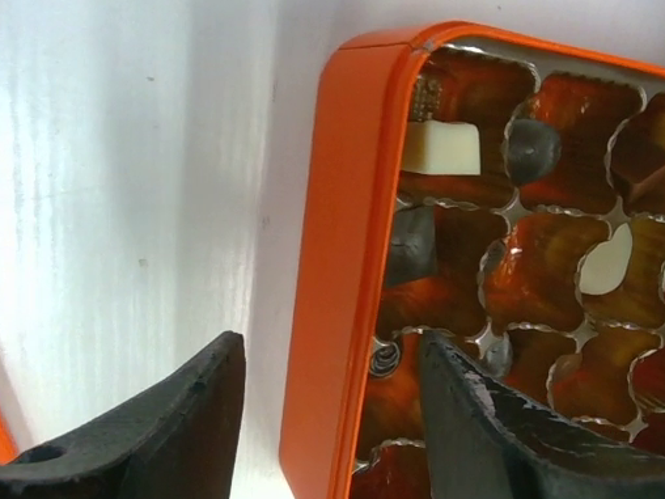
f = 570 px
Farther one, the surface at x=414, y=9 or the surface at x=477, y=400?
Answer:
The surface at x=414, y=9
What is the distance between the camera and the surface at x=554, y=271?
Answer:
216 mm
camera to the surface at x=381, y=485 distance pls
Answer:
220 mm
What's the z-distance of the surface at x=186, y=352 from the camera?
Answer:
203 mm
